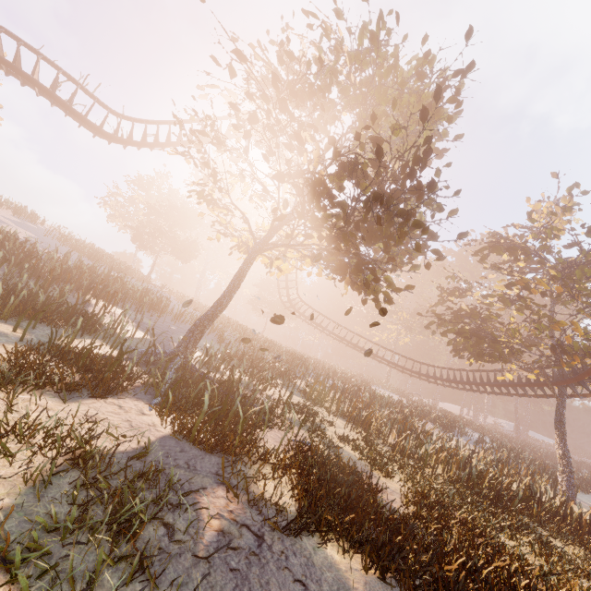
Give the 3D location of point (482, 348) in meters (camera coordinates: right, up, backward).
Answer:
(14.30, -4.06, -22.59)

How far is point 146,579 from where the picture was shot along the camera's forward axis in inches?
113

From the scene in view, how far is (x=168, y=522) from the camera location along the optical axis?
3746mm

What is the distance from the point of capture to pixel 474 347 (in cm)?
2088

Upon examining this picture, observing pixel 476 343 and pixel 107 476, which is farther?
pixel 476 343

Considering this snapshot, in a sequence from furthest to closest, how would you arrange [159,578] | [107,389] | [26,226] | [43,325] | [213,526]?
[26,226] > [43,325] > [107,389] > [213,526] > [159,578]

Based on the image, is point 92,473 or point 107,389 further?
point 107,389

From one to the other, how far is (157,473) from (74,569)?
190 centimetres

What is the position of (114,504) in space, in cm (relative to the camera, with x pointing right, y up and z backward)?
(-213, -247, -349)

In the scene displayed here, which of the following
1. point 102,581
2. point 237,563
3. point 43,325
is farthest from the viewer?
point 43,325

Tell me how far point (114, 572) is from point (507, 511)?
526 inches

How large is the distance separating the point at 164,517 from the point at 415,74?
50.1ft

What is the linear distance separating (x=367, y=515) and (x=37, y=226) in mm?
41003

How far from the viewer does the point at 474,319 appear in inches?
880

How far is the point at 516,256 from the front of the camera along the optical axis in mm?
19797

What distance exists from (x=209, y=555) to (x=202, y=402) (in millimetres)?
5130

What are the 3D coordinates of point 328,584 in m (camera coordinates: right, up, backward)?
(0.42, -3.72, -3.80)

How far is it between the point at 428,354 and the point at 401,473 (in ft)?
202

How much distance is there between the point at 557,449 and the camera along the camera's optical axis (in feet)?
63.6

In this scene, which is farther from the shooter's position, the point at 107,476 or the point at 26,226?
the point at 26,226

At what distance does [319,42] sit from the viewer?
31.9 feet

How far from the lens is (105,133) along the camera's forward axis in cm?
1798

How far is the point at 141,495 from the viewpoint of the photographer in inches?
158
